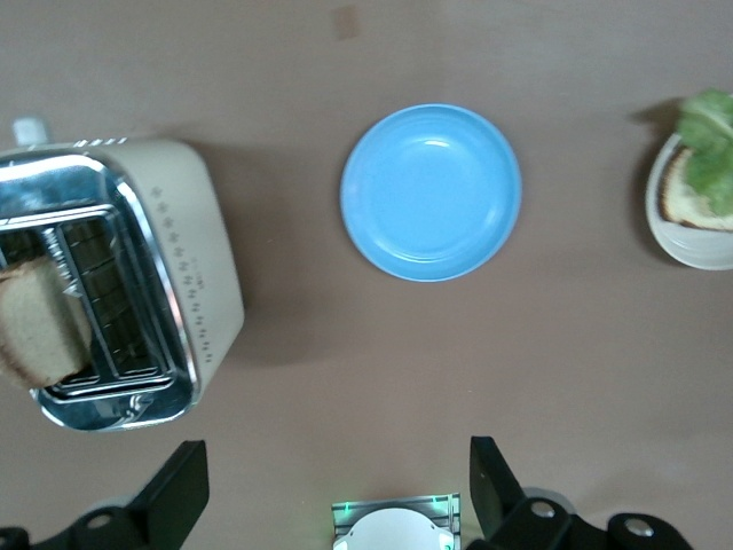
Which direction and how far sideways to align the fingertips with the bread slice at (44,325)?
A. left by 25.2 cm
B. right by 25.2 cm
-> A.
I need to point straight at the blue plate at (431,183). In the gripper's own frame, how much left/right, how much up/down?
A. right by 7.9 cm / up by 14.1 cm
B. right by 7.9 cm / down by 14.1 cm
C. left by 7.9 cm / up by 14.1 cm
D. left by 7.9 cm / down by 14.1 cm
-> A.
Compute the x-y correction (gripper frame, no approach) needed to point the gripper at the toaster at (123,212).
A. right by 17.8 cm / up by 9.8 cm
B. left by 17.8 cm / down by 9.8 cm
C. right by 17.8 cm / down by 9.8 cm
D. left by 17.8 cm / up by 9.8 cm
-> D.
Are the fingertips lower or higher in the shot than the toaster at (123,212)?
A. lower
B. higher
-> A.
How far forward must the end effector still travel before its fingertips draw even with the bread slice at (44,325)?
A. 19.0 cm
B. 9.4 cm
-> A.
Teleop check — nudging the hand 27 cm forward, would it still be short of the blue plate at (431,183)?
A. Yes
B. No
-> A.
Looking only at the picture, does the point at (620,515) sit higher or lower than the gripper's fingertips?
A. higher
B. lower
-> B.
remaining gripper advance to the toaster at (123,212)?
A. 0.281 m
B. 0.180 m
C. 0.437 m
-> B.
